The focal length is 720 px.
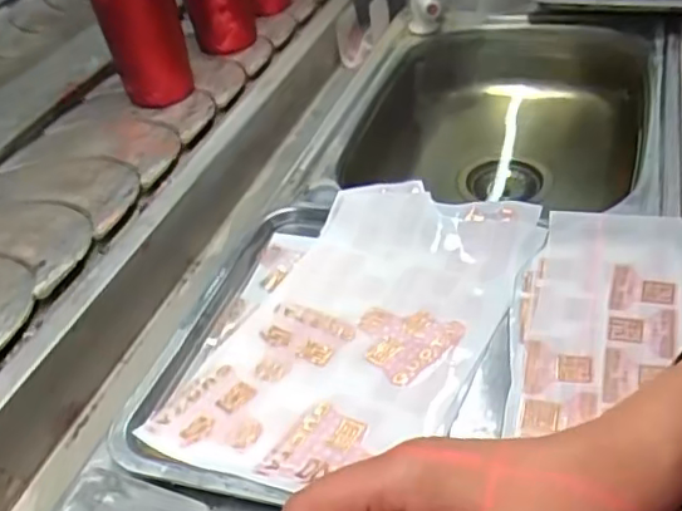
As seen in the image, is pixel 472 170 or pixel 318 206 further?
pixel 472 170

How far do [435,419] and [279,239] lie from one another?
0.235 m

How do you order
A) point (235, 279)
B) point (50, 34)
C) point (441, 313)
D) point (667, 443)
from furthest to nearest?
point (50, 34), point (235, 279), point (441, 313), point (667, 443)

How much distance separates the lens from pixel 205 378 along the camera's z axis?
1.660 ft

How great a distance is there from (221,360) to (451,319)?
16.8 centimetres

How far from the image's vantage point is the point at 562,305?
0.515 metres

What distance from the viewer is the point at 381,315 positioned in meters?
0.533

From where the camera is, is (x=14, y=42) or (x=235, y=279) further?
(x=14, y=42)

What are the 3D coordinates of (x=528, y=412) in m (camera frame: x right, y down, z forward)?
(0.118, 0.099, 0.446)

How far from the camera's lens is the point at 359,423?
0.460m

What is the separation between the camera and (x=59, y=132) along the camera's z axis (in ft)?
2.572

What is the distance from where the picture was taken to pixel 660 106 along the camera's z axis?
0.734m

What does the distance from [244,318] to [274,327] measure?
28 millimetres

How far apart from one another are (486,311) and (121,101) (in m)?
0.516

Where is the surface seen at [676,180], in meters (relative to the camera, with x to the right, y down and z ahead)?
(0.291, -0.065, 0.617)

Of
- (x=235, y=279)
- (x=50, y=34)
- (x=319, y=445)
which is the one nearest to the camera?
(x=319, y=445)

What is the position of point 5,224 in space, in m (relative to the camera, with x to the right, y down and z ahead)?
(-0.299, -0.027, 0.664)

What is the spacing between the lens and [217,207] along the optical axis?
72.7 cm

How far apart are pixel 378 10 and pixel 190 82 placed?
29.9 cm

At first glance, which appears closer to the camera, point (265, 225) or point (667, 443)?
point (667, 443)

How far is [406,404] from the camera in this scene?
0.464 m

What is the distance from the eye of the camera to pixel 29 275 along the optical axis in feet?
1.956

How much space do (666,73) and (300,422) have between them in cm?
57.4
